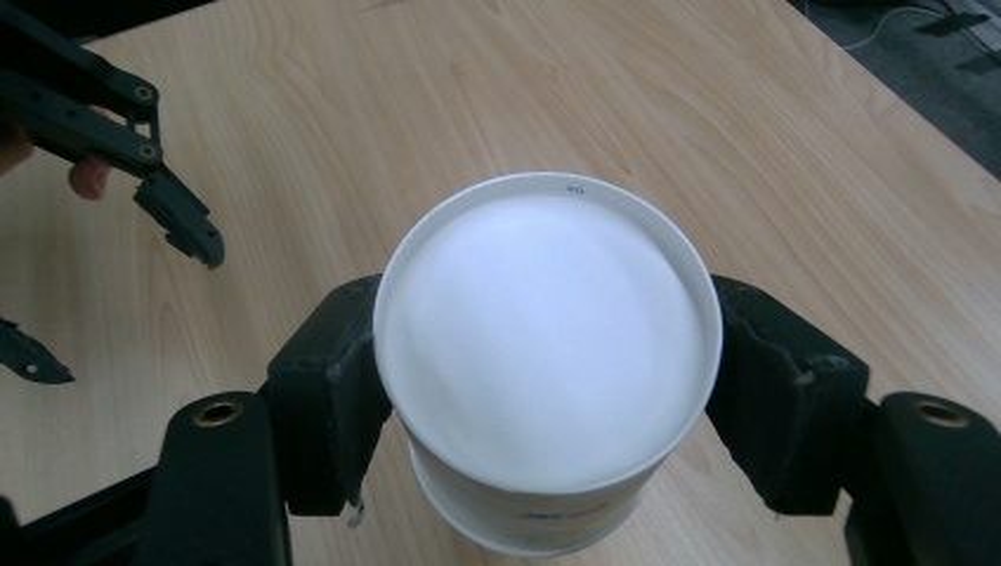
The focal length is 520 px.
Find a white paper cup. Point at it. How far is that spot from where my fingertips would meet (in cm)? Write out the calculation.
Where the fingertips would meet: at (540, 312), depth ≈ 11.2 cm
White paper cup: at (551, 328), depth ≈ 8.2 cm
Forward = object depth − fingertip depth = 8.2 − 11.2 = -3.0 cm
Right of the fingertips ≈ -0.1 cm
Down from the fingertips ≈ 0.1 cm
Distance = √(forward² + right² + down²) = √((-3.0)² + (-0.1)² + 0.1²) = 3.0 cm
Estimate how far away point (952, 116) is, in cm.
110.0
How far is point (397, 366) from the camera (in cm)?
7.9
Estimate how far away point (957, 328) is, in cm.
26.3
